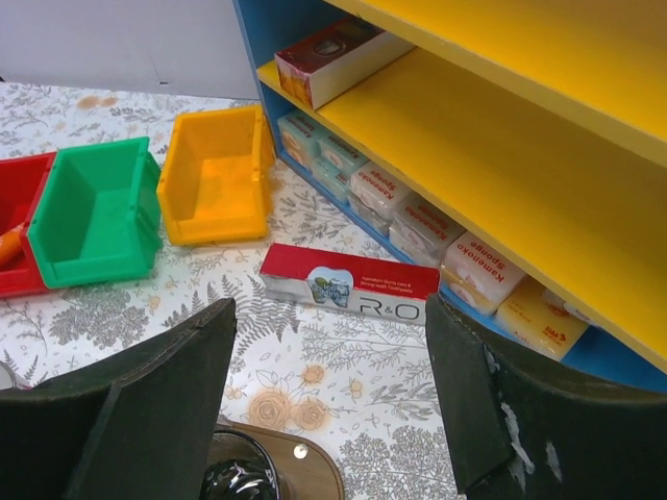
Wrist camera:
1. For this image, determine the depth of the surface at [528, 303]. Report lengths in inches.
The depth is 15.3 in.
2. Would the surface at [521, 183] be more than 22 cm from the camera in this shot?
yes
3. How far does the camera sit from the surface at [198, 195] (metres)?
The surface at [198, 195] sits about 0.563 m away.
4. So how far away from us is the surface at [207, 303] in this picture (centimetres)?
It's about 47.1 cm away.
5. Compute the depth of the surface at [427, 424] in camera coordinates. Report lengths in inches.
The surface at [427, 424] sits about 14.9 in away.
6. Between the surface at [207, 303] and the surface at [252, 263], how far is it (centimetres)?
About 7.1 cm apart.
